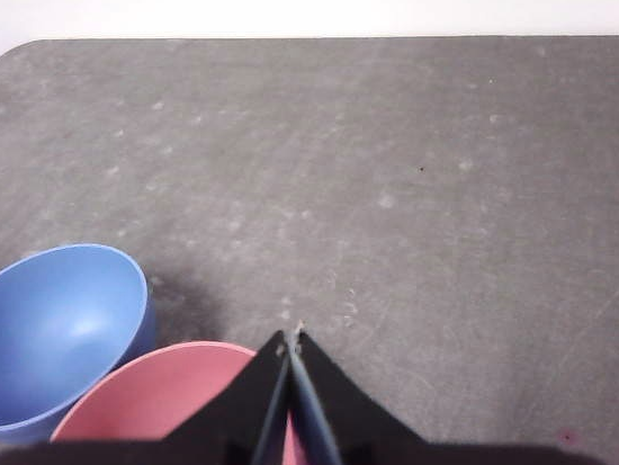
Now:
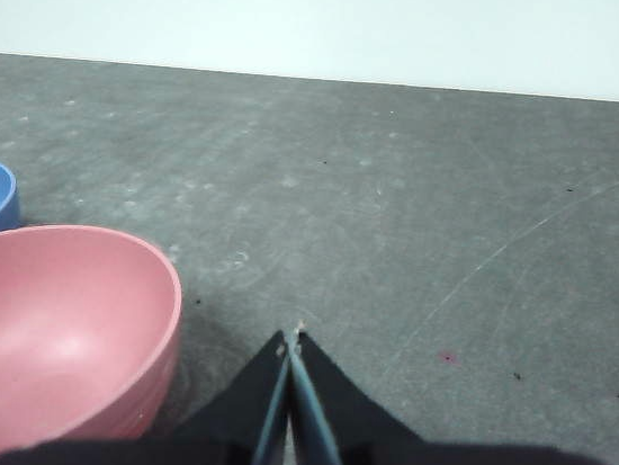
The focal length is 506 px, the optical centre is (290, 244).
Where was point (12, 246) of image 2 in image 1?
[159, 360]
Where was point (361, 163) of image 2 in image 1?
[461, 167]
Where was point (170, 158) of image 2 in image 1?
[264, 176]
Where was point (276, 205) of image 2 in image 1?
[376, 235]
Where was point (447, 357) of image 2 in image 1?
[566, 436]
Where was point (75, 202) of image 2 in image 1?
[187, 244]
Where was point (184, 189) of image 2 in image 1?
[283, 220]
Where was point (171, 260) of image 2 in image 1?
[285, 316]
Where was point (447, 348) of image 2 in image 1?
[566, 424]
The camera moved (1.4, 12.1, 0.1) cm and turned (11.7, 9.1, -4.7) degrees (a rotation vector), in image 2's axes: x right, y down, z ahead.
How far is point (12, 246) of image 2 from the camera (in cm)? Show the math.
Same point in image 1: (159, 360)
Lens distortion: small
Corrected for the turn = (159, 360) rotated by (-11.7, -9.1, 4.7) degrees = (40, 470)
Shift in y = 470 - 246 = 224 px
Pixels from centre = 470 - 244 = 226 px
Depth = (focal length × move down - pixels from centre × move ahead) / shift = (506 × 12.1 - 226 × 0.1) / 224 = (6122.6 - 22.6) / 224 = 6100 / 224 = 27.2 cm
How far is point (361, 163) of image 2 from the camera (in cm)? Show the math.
Same point in image 1: (461, 167)
Lens distortion: small
Corrected for the turn = (461, 167) rotated by (-11.7, -9.1, 4.7) degrees = (376, 282)
Shift in y = 282 - 163 = 119 px
Pixels from centre = 282 - 244 = 38 px
Depth = (focal length × move down - pixels from centre × move ahead) / shift = (506 × 12.1 - 38 × 0.1) / 119 = (6122.6 - 3.8) / 119 = 6118.8 / 119 = 51.4 cm
